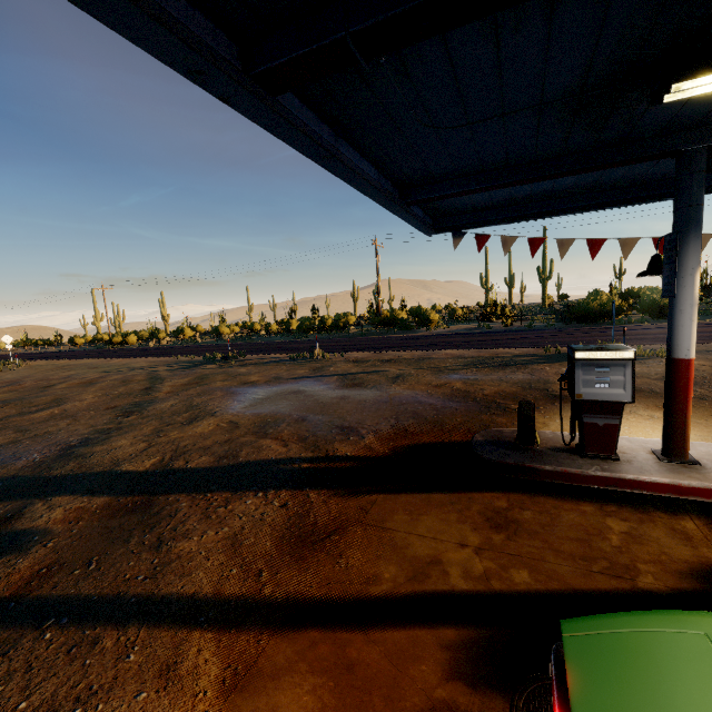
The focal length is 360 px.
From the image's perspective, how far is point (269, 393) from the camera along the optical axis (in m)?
11.3

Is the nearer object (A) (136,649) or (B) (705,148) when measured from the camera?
(A) (136,649)

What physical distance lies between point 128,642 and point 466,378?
9706mm

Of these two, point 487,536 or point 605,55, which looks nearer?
point 605,55

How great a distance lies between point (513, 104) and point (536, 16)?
1.10m

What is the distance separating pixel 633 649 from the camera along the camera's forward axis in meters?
1.53

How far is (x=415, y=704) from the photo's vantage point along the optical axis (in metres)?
2.24

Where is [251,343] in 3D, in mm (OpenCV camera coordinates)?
(-9195, -1131, 31469)

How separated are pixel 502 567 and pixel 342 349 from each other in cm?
1687

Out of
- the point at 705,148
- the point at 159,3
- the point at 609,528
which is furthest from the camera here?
the point at 705,148

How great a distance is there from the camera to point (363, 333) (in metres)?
30.2

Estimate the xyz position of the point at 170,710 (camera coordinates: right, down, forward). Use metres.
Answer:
(-1.21, 2.31, 2.32)

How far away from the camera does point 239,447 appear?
6820 millimetres

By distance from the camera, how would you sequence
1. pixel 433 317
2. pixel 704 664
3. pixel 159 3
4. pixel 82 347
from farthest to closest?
1. pixel 82 347
2. pixel 433 317
3. pixel 159 3
4. pixel 704 664

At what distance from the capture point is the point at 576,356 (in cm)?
477

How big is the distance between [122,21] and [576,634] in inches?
147

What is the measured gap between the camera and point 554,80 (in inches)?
120

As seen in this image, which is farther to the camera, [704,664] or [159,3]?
[159,3]

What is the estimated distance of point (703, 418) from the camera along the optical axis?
255 inches

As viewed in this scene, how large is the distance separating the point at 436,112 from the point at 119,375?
20092 mm

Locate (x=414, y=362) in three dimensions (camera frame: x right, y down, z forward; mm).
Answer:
(2342, 245, 14273)

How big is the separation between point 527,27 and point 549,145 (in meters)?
2.29

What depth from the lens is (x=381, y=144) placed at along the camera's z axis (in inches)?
158
